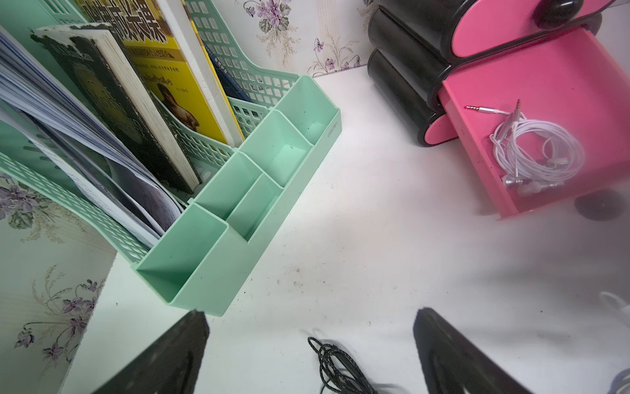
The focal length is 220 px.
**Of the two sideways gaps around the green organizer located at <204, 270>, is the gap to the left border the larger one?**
No

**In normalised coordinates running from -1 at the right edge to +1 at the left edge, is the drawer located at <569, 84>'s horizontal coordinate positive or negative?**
Negative

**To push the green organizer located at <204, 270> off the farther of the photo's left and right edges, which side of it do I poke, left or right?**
Left

